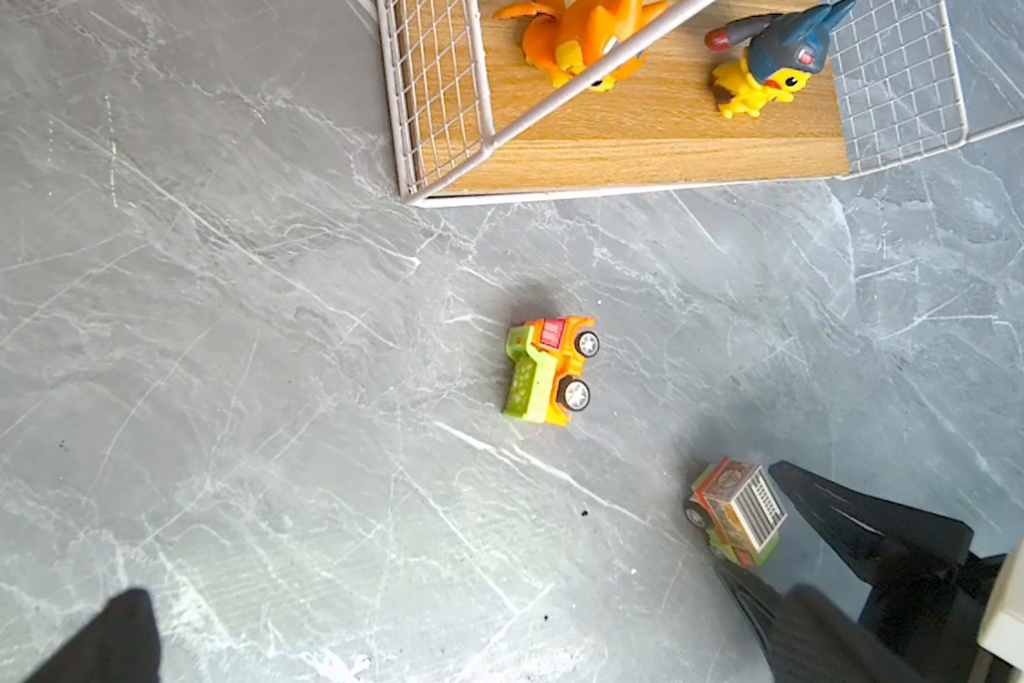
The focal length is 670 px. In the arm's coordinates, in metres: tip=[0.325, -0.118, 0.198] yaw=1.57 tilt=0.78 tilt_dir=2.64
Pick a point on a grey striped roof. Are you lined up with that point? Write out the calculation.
Grey striped roof: pixel (735, 513)
Where the gripper would land if lowered vertically: (259, 480)
Error right in the picture ~ 0.211 m
Error up in the picture ~ -0.023 m
Picture right, in the arm's axes = (cos(yaw), sin(yaw)) = (cos(1.57), sin(1.57)) = (0.001, 1.000)
Picture up, in the arm's axes = (-sin(yaw), cos(yaw)) = (-1.000, 0.001)
Move = error right * picture right + error up * picture up = 0.211 * (0.001, 1.000) + (-0.023) * (-1.000, 0.001) = (0.023, 0.211) m
Target = tip + move = (0.325, -0.118) + (0.023, 0.211) = (0.348, 0.093) m
Distance to move = sqrt(0.023**2 + 0.211**2) = 0.212 m
Lined up (within 0.02 m)? 0.212 >= 0.02, so no
